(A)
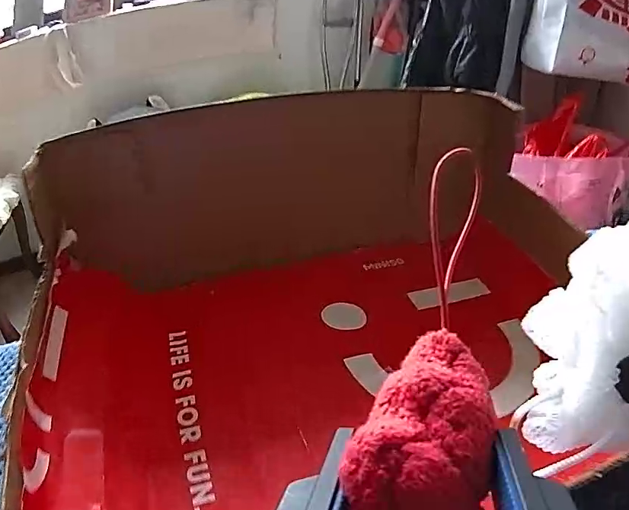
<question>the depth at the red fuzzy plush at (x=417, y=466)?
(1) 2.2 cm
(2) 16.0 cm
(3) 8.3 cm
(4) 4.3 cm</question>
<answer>(3)</answer>
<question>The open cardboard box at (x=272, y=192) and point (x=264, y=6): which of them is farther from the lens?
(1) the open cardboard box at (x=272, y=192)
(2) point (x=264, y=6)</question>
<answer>(2)</answer>
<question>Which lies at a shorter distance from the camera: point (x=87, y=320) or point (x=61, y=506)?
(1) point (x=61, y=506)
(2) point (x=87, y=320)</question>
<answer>(1)</answer>
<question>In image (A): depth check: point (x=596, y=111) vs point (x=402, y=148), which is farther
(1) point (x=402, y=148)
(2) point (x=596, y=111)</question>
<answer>(2)</answer>
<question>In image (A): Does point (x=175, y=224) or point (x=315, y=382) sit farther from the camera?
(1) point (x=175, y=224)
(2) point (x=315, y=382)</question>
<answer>(1)</answer>
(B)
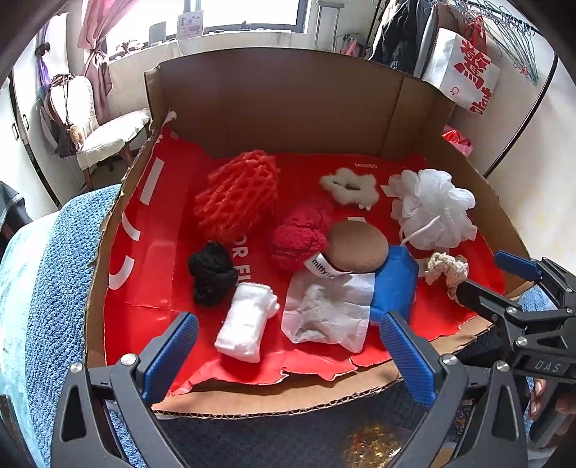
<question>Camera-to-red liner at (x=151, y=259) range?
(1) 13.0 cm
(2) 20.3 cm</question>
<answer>(1)</answer>
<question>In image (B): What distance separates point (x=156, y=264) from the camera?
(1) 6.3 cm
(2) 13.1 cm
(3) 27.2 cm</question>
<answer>(2)</answer>
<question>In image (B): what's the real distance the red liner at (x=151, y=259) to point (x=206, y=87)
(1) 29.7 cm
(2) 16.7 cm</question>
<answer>(2)</answer>
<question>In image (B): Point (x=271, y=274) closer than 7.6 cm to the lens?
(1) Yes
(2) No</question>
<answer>(2)</answer>
